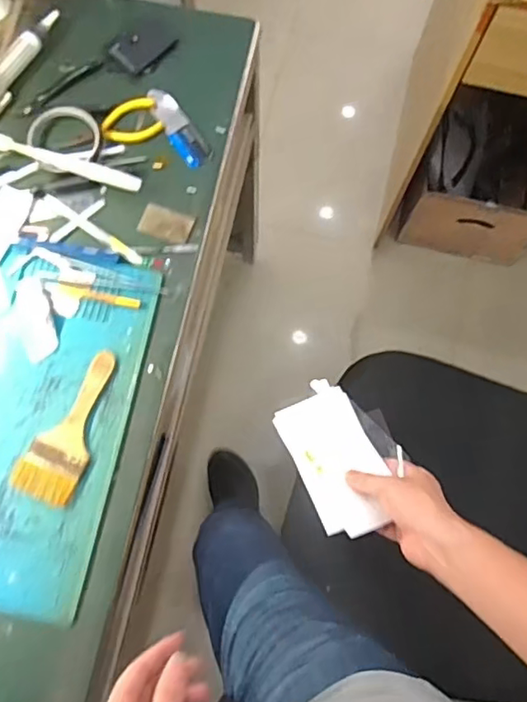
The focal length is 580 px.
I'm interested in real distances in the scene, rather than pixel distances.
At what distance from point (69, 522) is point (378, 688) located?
1.097ft

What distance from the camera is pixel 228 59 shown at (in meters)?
0.732

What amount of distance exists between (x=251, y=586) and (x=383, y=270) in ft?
3.274

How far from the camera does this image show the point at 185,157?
2.316 feet

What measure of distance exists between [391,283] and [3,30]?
1.013m

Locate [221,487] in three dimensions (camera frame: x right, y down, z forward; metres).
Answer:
(-0.092, 0.298, 1.282)

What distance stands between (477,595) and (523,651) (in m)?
0.049

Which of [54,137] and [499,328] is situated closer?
[54,137]

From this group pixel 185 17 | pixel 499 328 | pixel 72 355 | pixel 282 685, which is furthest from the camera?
pixel 499 328

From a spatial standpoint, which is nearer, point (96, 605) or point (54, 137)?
point (96, 605)

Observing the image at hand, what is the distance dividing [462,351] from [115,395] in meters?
0.987

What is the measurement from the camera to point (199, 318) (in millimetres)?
819

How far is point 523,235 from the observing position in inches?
52.97

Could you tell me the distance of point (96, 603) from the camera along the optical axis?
1.948 ft

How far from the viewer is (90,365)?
25.02 inches

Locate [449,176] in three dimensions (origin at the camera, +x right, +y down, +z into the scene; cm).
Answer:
(39.2, -36.6, 122.8)

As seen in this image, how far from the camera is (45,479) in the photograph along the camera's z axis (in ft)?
1.994

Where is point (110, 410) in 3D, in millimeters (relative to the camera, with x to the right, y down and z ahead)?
(-165, 64, 632)

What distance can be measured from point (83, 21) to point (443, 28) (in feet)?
2.969

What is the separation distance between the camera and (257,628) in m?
0.612

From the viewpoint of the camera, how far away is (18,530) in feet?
1.987

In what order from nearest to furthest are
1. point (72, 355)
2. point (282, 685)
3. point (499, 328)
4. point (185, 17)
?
point (282, 685) → point (72, 355) → point (185, 17) → point (499, 328)
